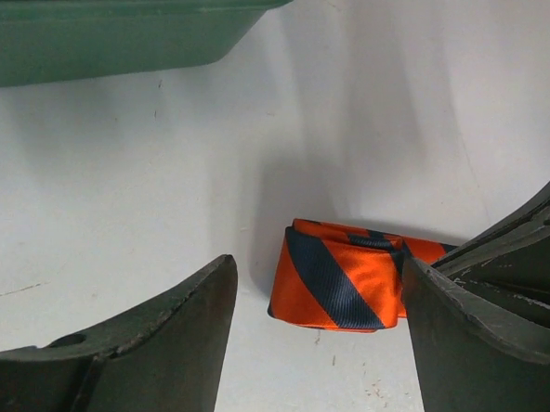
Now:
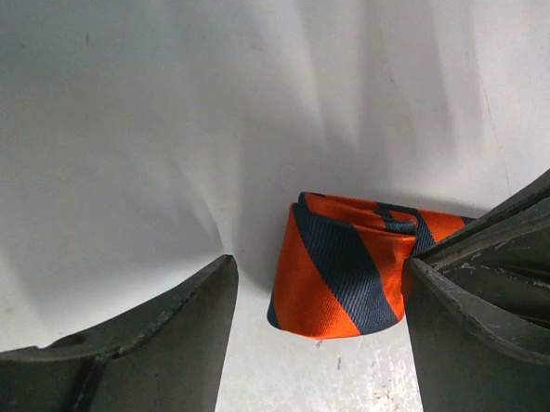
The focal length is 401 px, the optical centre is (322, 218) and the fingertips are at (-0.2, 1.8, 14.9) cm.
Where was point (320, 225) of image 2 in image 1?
[310, 243]
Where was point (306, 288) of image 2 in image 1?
[299, 291]
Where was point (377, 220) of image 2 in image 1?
[359, 241]
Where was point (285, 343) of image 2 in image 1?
[287, 339]
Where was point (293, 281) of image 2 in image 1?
[288, 286]
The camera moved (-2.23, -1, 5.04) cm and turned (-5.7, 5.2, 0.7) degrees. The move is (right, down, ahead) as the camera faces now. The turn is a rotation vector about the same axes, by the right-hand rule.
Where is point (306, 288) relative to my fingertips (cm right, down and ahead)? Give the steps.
Match in image 1: (299, 291)
Lens distortion: small
Without the rotation = (299, 291) rotated by (5.7, -5.2, -0.7) degrees = (263, 251)
Shift in x = 263 − 306 = -43 px
Pixels from centre = 263 − 322 = -59 px
Depth = (focal length × move right − pixels from centre × move ahead) ÷ shift = (401 × (-2.23) − (-59) × 5.04) ÷ (-43) = (-894.23 − (-297.36)) ÷ (-43) = -596.87 ÷ (-43) = 13.9 cm
Right of the camera = (x − centre x) × depth ÷ focal length = (306 − 322) × 13.9 ÷ 401 = -0.6 cm
Down from the camera = (y − centre y) × depth ÷ focal length = (288 − 218) × 13.9 ÷ 401 = 2.4 cm
From the fingertips = (right, down, depth) − fingertips = (-0.6, 2.4, 13.9) − (-0.2, 1.8, 14.9) = (-0.4, 0.6, -1.0) cm
Would closing now pinch that exact spot? yes
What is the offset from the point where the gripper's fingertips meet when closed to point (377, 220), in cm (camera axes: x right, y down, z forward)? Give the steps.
Match in image 1: (359, 241)
Lens distortion: small
Without the rotation = (359, 241) rotated by (5.7, -5.2, -0.7) degrees = (322, 201)
Shift in x = 322 − 377 = -55 px
Pixels from centre = 322 − 322 = 0 px
Depth = (focal length × move right − pixels from centre × move ahead) ÷ shift = (401 × (-2.23) − 0 × 5.04) ÷ (-55) = (-894.23 − 0) ÷ (-55) = -894.23 ÷ (-55) = 16.3 cm
Right of the camera = (x − centre x) × depth ÷ focal length = (377 − 322) × 16.3 ÷ 401 = 2.2 cm
Down from the camera = (y − centre y) × depth ÷ focal length = (220 − 218) × 16.3 ÷ 401 = 0.1 cm
From the fingertips = (right, down, depth) − fingertips = (2.2, 0.1, 16.3) − (-0.2, 1.8, 14.9) = (2.4, -1.7, 1.4) cm
Would closing now pinch that exact spot? no
